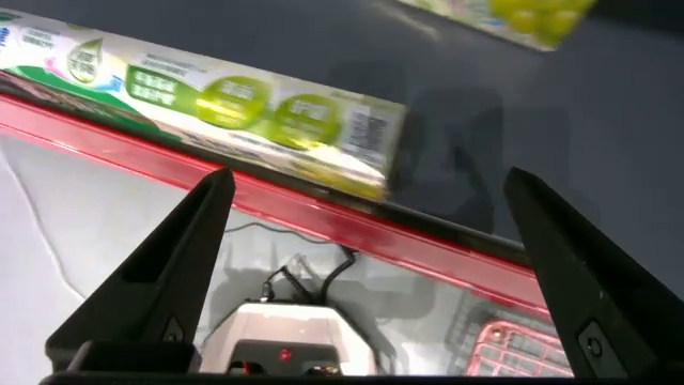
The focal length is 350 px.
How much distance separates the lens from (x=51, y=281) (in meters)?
1.03

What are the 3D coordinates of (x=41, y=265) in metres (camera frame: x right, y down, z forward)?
(-0.877, 0.218, 1.031)

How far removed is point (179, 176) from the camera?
0.767 feet

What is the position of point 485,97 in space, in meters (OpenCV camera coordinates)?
(0.080, -0.052, 0.194)

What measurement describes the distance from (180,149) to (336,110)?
0.406ft

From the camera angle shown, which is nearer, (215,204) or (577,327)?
(577,327)

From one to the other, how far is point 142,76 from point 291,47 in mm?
89

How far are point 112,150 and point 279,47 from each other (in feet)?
0.44

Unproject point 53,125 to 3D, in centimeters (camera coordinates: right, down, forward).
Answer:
(-19.6, -4.5, 24.1)

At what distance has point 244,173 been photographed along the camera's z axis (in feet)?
0.70

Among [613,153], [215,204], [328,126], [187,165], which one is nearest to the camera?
[215,204]

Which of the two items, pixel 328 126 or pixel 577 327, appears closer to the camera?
pixel 577 327

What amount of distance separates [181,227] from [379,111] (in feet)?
0.31

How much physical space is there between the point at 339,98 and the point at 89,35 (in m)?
0.13

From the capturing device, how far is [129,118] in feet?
0.64

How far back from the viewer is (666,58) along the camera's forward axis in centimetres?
19.2

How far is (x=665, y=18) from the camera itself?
19.6 cm

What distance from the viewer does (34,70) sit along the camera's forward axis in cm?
18.4

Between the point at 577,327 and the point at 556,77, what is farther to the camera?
the point at 556,77

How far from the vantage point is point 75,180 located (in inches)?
43.33

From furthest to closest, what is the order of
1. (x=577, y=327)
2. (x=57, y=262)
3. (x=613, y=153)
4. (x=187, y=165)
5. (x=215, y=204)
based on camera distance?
(x=57, y=262) → (x=187, y=165) → (x=613, y=153) → (x=215, y=204) → (x=577, y=327)

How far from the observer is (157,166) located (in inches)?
9.21

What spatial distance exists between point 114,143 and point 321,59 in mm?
148
